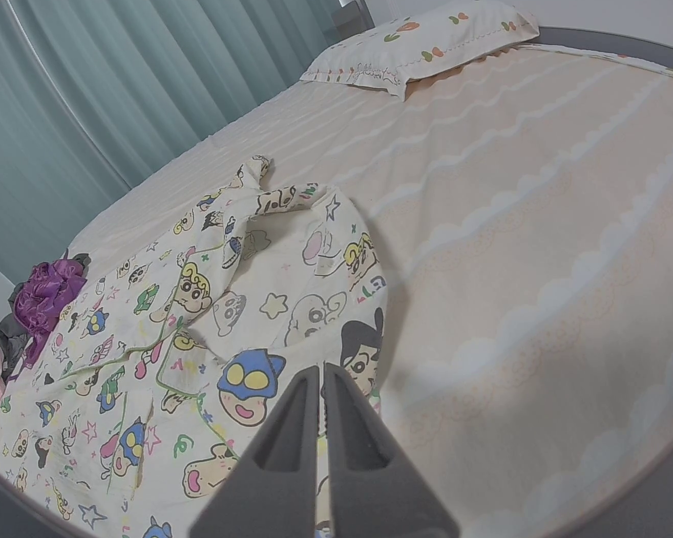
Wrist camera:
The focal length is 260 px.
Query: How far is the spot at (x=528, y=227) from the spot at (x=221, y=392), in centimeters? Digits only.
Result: 21.4
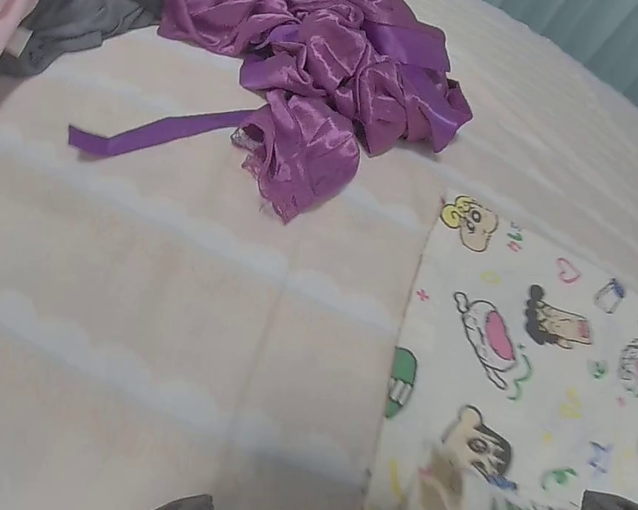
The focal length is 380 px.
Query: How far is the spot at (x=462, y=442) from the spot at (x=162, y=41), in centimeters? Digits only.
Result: 35.2
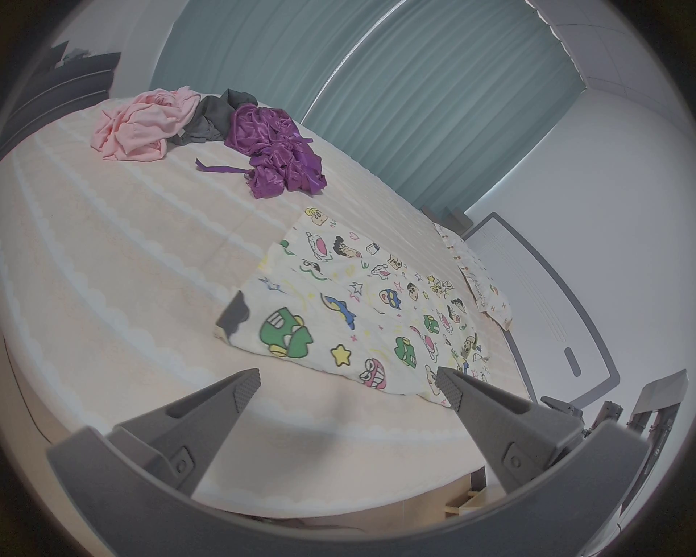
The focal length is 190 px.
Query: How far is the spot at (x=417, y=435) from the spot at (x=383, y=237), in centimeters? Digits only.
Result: 44.4
